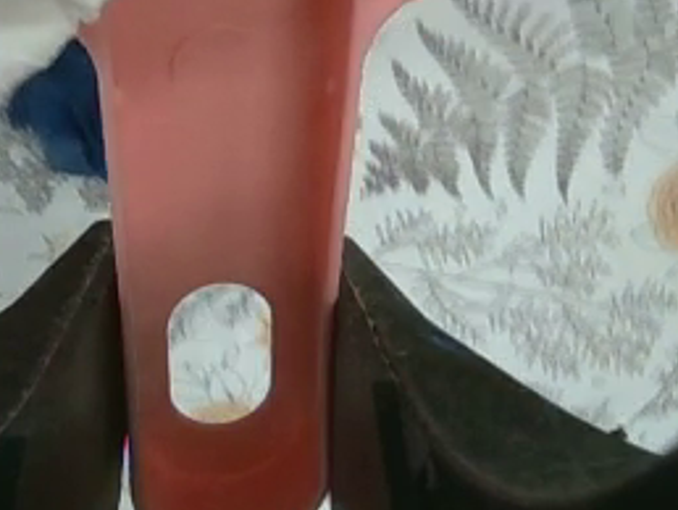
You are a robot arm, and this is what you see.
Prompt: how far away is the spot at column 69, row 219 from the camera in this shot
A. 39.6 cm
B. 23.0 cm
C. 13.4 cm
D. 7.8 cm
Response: A. 39.6 cm

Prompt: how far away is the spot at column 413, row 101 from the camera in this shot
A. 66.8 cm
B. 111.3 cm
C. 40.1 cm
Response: C. 40.1 cm

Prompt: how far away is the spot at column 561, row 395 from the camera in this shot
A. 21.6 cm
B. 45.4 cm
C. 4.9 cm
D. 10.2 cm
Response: B. 45.4 cm

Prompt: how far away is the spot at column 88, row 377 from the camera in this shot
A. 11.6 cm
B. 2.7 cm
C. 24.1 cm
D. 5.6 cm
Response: A. 11.6 cm

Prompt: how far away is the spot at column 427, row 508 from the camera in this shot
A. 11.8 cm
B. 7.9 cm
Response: B. 7.9 cm

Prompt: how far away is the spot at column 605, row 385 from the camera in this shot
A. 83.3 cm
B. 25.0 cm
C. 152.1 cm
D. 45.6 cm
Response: D. 45.6 cm

